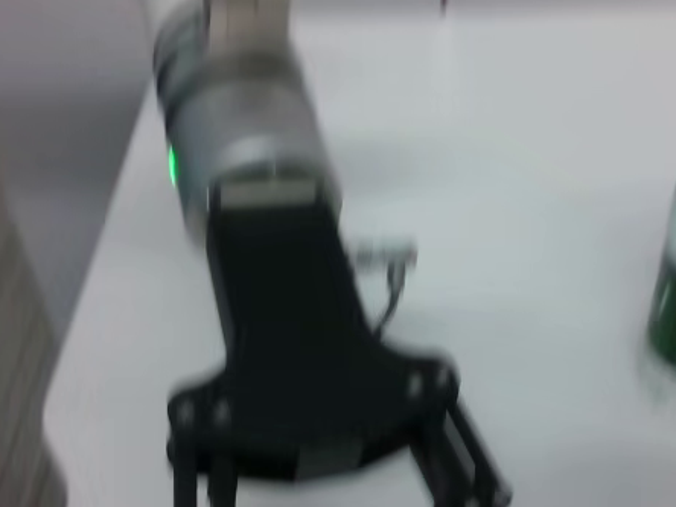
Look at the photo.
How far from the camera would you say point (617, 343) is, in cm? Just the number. 44.2
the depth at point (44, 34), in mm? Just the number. 772
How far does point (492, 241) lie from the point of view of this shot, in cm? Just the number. 50.9
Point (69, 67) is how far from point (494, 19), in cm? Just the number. 34.8
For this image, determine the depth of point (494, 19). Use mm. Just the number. 716
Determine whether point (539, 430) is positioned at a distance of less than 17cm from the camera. No.
